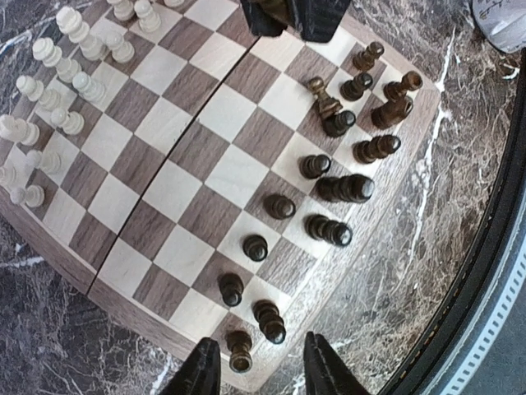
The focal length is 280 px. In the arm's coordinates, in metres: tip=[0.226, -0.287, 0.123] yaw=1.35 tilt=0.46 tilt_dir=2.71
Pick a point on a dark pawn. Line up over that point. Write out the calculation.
Dark pawn: pixel (265, 312)
Spot straight below the gripper: (247, 287)
Error right in the picture ≈ 0.010 m
Error up in the picture ≈ -0.013 m
Picture right, in the arm's axes = (cos(yaw), sin(yaw)) = (cos(1.35), sin(1.35)) = (0.219, 0.976)
Picture up, in the arm's axes = (-sin(yaw), cos(yaw)) = (-0.976, 0.219)
Move = error right × picture right + error up × picture up = 0.010 × (0.219, 0.976) + (-0.013) × (-0.976, 0.219) = (0.015, 0.007) m
New position = tip + move = (0.226, -0.287) + (0.015, 0.007) = (0.241, -0.280) m
Length of the move = √(0.015² + 0.007²) = 0.017 m
Already lined up (within 0.02 m)? 0.017 < 0.02, so yes
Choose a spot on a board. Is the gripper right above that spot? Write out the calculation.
Board: pixel (201, 129)
Spot straight below the gripper: (247, 287)
Error right in the picture ≈ -0.028 m
Error up in the picture ≈ 0.101 m
Picture right, in the arm's axes = (cos(yaw), sin(yaw)) = (cos(1.35), sin(1.35)) = (0.219, 0.976)
Picture up, in the arm's axes = (-sin(yaw), cos(yaw)) = (-0.976, 0.219)
Move = error right × picture right + error up × picture up = -0.028 × (0.219, 0.976) + 0.101 × (-0.976, 0.219) = (-0.105, -0.005) m
New position = tip + move = (0.226, -0.287) + (-0.105, -0.005) = (0.121, -0.292) m
Length of the move = √((-0.105)² + (-0.005)²) = 0.105 m
Lined up (within 0.02 m)? 0.105 ≥ 0.02, so no
